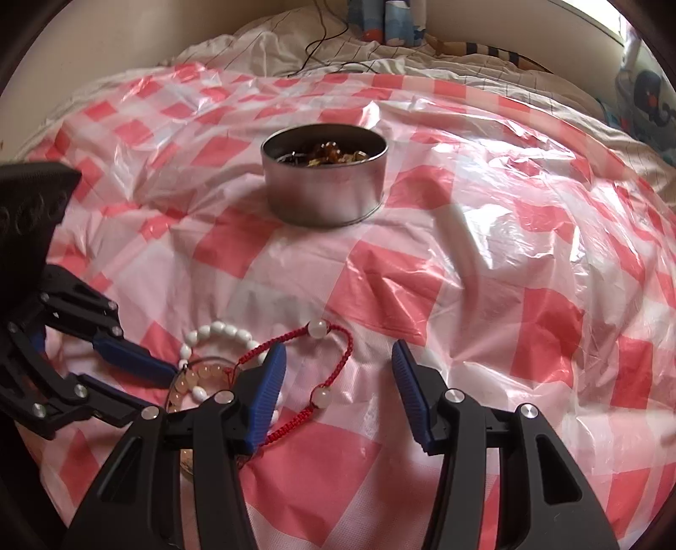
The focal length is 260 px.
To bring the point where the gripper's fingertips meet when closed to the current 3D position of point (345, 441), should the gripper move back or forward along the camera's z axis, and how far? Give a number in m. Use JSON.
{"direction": "back", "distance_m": 0.032}

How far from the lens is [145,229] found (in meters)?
0.202

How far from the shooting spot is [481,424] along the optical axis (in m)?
0.061

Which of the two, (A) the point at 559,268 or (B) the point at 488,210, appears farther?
(B) the point at 488,210

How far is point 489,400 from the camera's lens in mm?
100

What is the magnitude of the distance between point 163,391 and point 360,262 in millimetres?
143

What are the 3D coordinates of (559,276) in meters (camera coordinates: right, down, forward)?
(0.139, -0.005, 0.120)

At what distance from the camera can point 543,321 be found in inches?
4.41

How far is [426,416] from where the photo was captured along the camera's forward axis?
0.237 ft

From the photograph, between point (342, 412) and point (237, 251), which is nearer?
point (342, 412)

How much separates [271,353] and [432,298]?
3.53 inches

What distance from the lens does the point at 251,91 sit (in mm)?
404

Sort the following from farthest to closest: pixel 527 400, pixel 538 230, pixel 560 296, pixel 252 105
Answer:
pixel 252 105 → pixel 538 230 → pixel 560 296 → pixel 527 400

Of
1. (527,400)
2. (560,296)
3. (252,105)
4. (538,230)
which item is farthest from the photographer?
(252,105)

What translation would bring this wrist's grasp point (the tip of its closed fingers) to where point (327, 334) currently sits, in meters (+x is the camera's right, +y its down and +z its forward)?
(-0.007, -0.011, 0.003)

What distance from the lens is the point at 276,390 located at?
100 millimetres

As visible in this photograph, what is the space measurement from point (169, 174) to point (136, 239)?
9.7cm

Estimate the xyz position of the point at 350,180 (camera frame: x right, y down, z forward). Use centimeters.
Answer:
(0.7, -6.7, 15.8)

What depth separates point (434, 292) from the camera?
140mm

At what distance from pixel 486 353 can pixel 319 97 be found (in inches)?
15.62

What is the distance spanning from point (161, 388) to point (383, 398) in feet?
0.421

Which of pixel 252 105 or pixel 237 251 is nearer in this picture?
pixel 237 251

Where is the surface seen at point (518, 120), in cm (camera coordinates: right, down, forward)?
(28.1, -25.6, 27.3)

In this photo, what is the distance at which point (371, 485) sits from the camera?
7.7 centimetres

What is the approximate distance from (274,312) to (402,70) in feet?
2.112

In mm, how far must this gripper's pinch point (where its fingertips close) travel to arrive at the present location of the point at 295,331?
27

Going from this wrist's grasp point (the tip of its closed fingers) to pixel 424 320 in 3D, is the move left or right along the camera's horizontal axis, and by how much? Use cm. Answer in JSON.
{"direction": "right", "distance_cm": 4.5}
